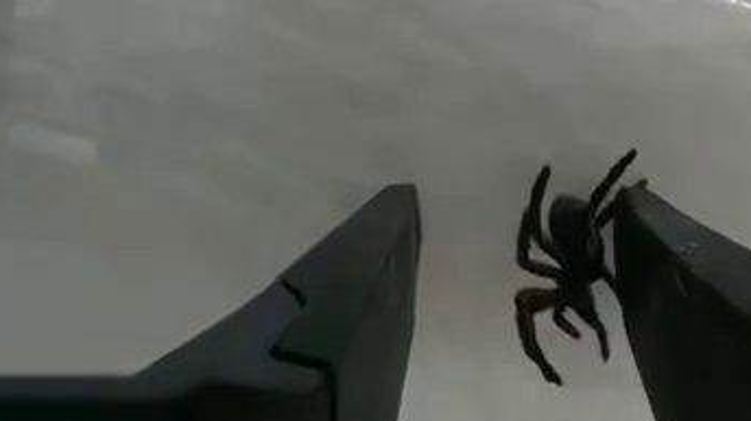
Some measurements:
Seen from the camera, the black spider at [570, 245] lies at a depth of 9.8 cm.
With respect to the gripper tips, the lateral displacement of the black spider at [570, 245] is 0.4 cm to the right.
